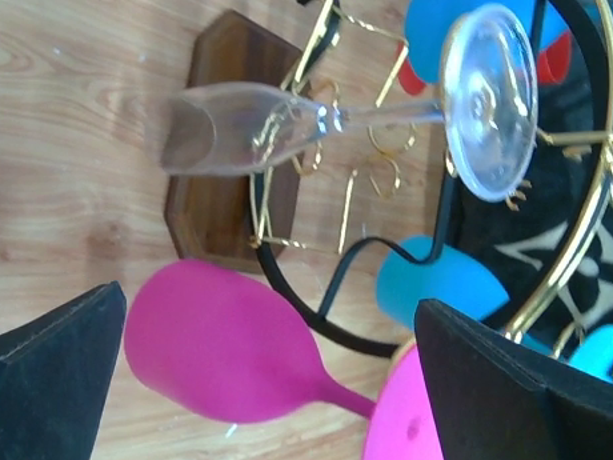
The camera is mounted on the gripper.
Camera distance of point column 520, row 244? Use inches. 24.8 inches
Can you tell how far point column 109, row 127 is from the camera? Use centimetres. 36.8 centimetres
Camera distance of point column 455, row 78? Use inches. 7.1 inches
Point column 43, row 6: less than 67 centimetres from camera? yes
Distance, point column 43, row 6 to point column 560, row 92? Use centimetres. 54.4 centimetres
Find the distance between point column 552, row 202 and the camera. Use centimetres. 61.2 centimetres
